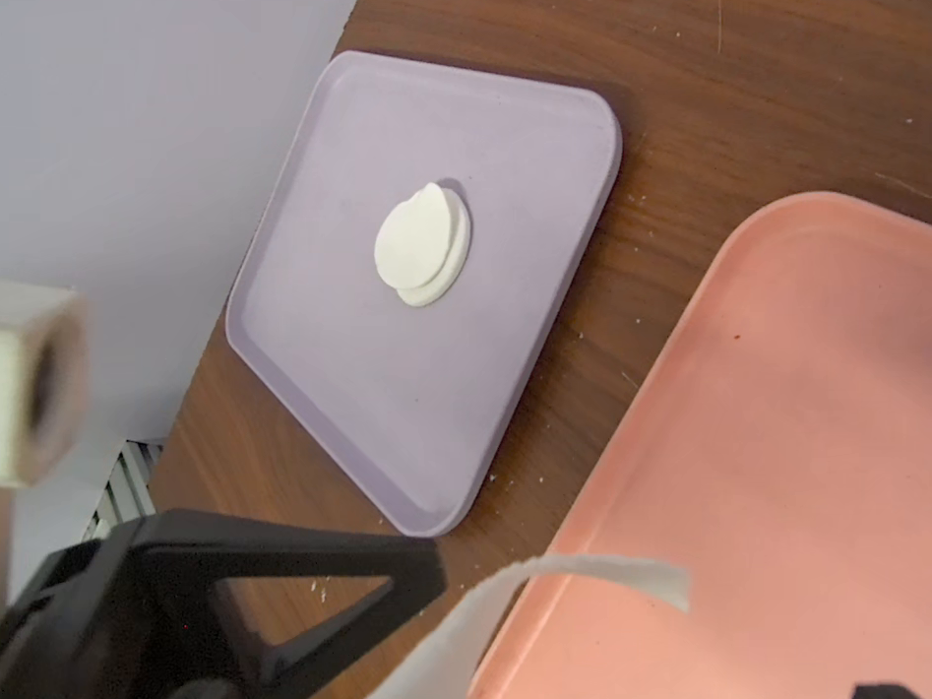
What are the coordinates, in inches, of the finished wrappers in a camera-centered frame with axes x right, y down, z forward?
(-2.0, -2.3, 15.2)
